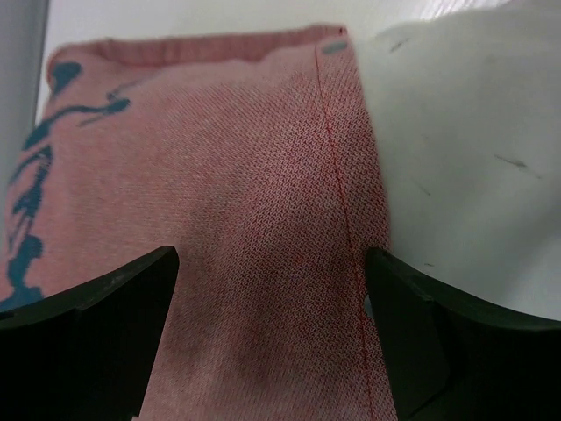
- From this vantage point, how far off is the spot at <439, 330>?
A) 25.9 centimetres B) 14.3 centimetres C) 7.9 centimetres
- C
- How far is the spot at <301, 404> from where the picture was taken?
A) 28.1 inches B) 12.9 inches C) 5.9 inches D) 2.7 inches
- C
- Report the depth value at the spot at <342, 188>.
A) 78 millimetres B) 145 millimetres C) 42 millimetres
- B
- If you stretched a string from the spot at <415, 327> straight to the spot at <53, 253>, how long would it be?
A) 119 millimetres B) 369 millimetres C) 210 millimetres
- C
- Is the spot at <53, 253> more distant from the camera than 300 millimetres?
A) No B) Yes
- A
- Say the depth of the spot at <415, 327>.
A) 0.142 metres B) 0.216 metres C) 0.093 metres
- C
